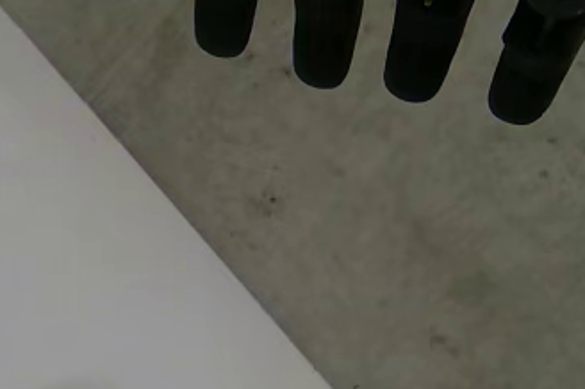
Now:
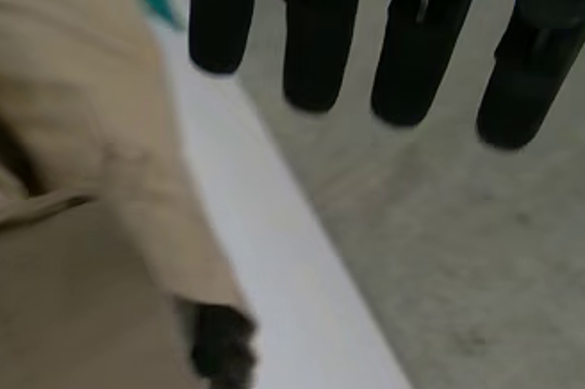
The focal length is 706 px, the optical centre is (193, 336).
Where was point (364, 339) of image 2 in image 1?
[163, 221]
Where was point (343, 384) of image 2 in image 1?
[144, 261]
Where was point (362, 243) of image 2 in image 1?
[143, 128]
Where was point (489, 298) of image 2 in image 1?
[273, 156]
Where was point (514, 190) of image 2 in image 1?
[273, 43]
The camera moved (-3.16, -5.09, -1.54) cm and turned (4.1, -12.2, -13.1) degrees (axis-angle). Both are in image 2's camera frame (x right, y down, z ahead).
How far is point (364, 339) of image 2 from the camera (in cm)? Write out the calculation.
In image 1: (163, 221)
Lens distortion: small
With the camera's turn undone = (163, 221) rotated by (-4.1, 12.2, 13.1) degrees = (334, 284)
Shift in y = 284 - 339 = -55 px
Pixels from centre = 284 - 336 = -52 px
Depth = (focal length · move down - pixels from centre · move ahead) / shift = (706 · (-5.09) - (-52) · (-1.54)) / (-55) = (-3593.54 - 80.08) / (-55) = -3673.62 / (-55) = 66.8 cm
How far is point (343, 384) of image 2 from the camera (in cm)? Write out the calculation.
In image 1: (144, 261)
Lens distortion: small
With the camera's turn undone = (144, 261) rotated by (-4.1, 12.2, 13.1) degrees = (306, 319)
Shift in y = 319 - 384 = -65 px
Pixels from centre = 319 - 336 = -17 px
Depth = (focal length · move down - pixels from centre · move ahead) / shift = (706 · (-5.09) - (-17) · (-1.54)) / (-65) = (-3593.54 - 26.18) / (-65) = -3619.72 / (-65) = 55.7 cm
